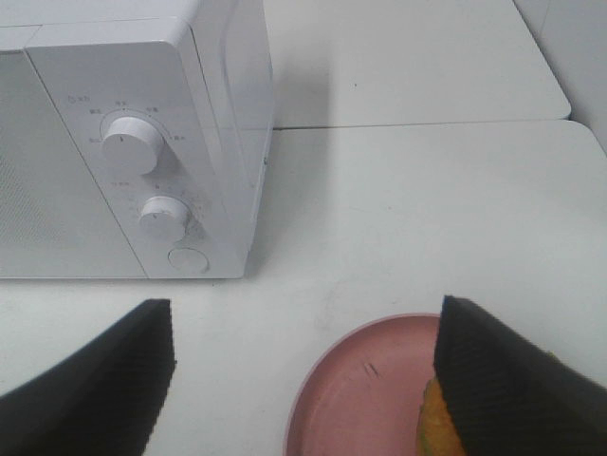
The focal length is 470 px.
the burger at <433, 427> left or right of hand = Right
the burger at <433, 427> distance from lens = 11.2 in
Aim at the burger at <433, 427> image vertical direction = Down
